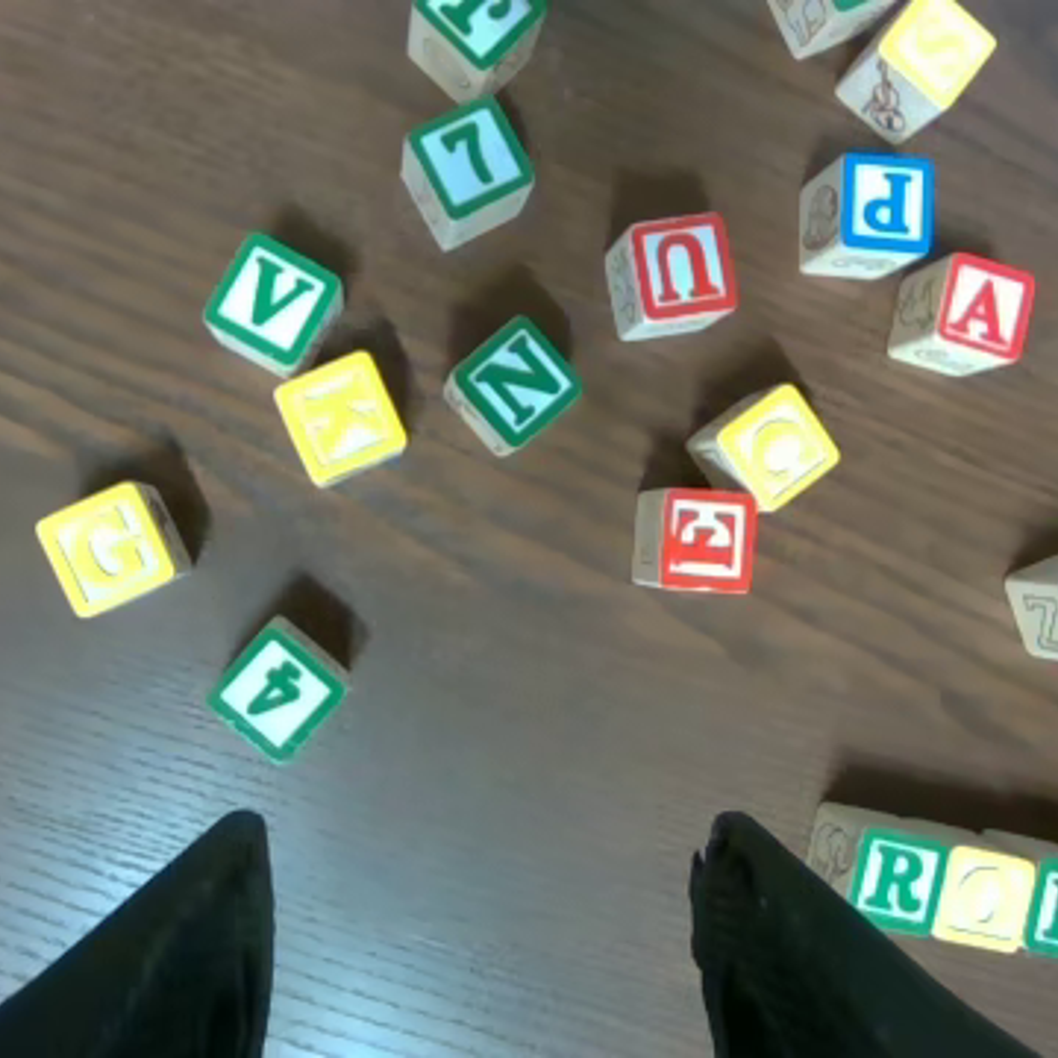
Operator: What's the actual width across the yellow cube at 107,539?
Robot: 3.3 centimetres
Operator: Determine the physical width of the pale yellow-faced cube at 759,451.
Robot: 3.5 centimetres
